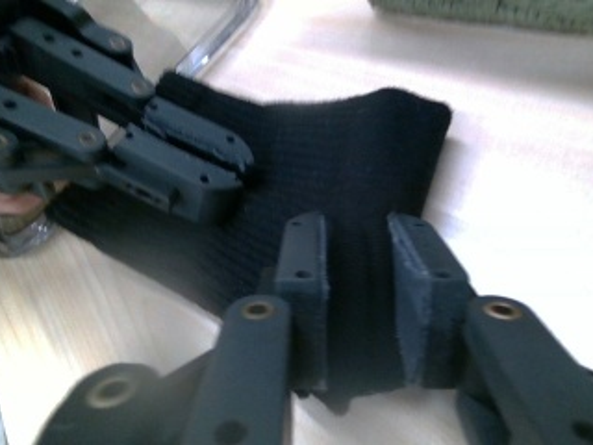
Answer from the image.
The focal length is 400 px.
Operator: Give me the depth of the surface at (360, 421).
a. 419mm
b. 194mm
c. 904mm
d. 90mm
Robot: d
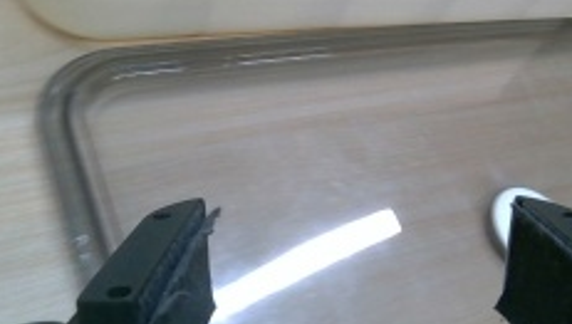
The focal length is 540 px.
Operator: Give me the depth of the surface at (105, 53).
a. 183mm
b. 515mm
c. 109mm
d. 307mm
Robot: a
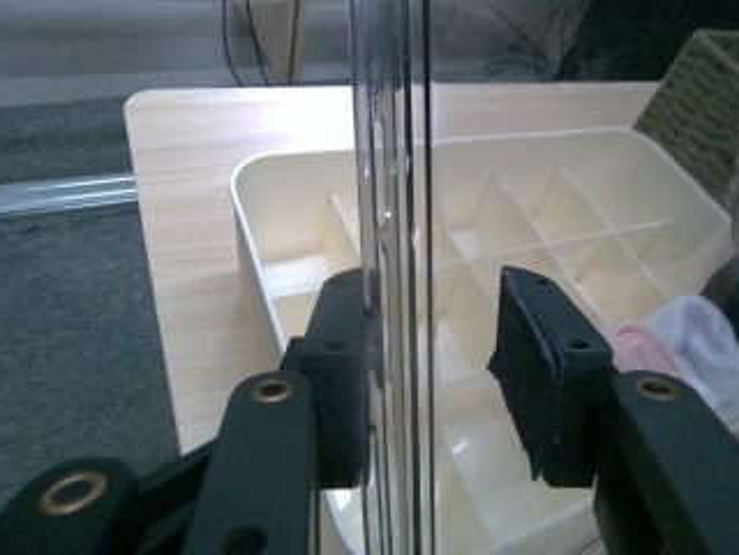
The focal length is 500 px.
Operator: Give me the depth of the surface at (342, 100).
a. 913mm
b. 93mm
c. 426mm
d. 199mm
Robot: c
